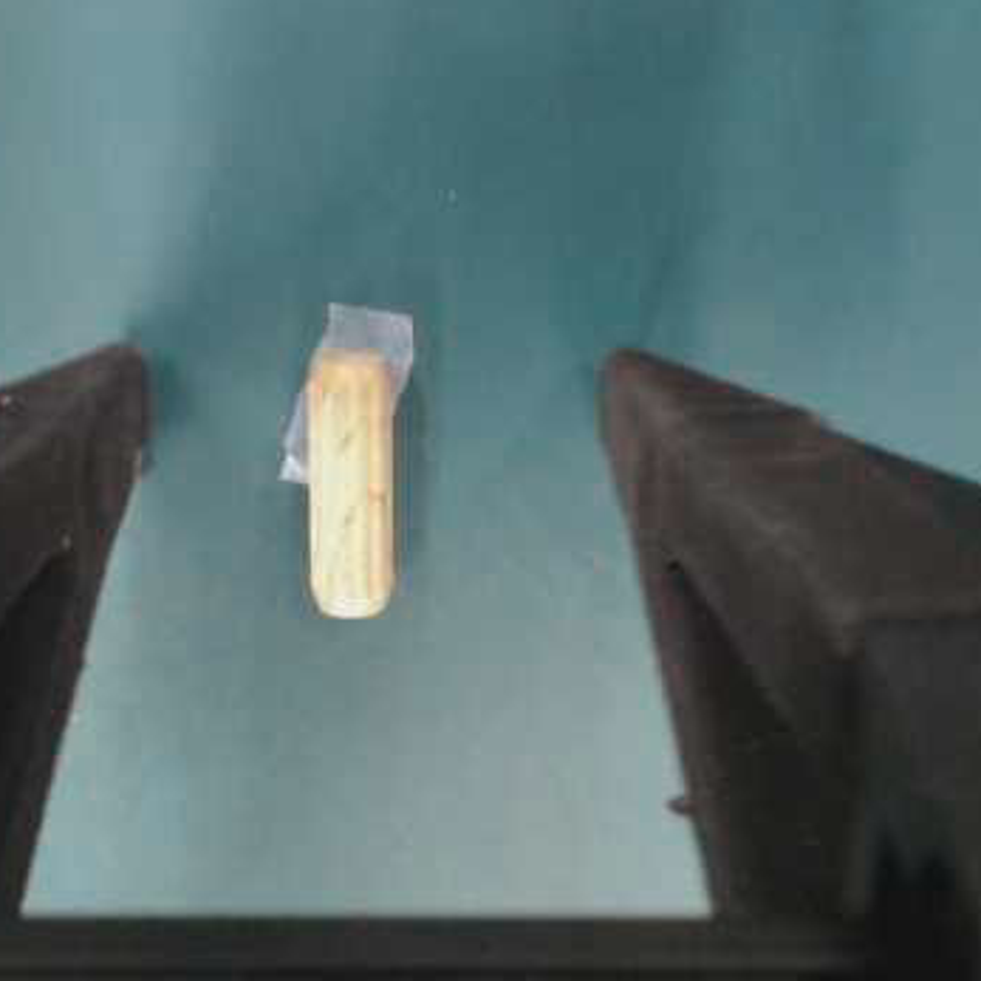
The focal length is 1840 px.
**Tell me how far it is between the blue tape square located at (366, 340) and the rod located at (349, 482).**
1.4 centimetres

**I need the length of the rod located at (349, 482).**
2.6 centimetres

